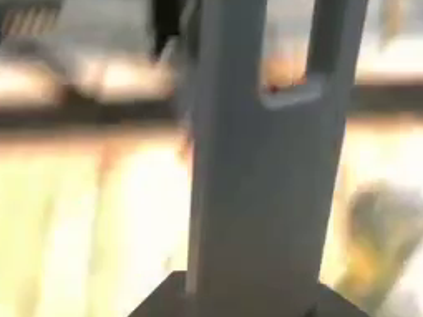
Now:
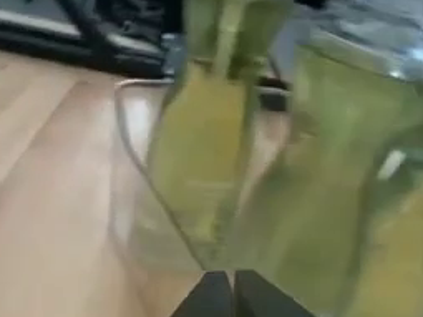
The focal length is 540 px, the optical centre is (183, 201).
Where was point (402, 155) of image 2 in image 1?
out of view
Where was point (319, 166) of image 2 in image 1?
out of view
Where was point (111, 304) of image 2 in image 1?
out of view
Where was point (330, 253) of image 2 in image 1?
out of view
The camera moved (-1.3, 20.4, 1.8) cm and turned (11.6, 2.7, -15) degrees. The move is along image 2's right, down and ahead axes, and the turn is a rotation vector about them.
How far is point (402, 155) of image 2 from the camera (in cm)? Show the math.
Same point in image 1: out of view, so can't triangulate
Depth ≈ 23.0 cm
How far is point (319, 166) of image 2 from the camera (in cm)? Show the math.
Same point in image 1: out of view, so can't triangulate
Depth ≈ 23.2 cm
